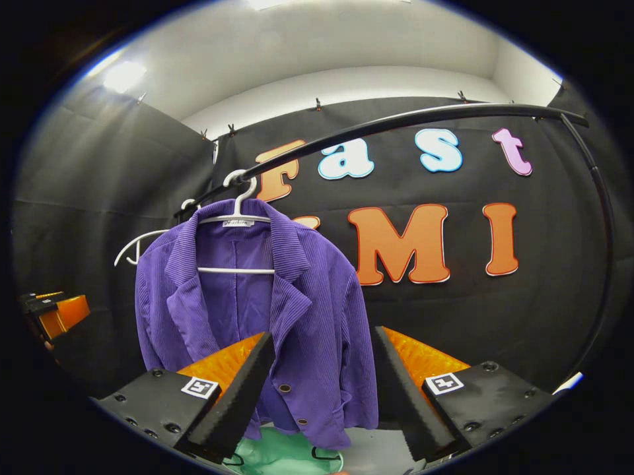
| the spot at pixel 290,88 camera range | 1.381 m |
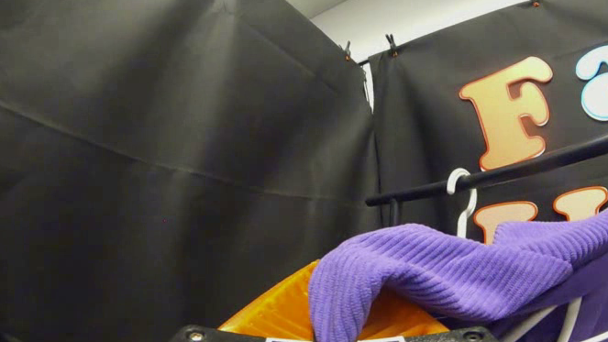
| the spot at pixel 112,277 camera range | 0.330 m |
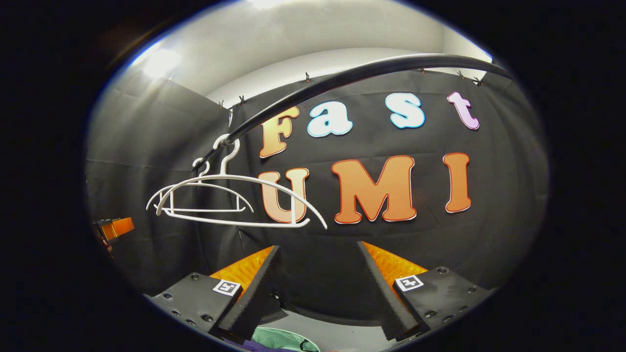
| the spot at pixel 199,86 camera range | 1.328 m |
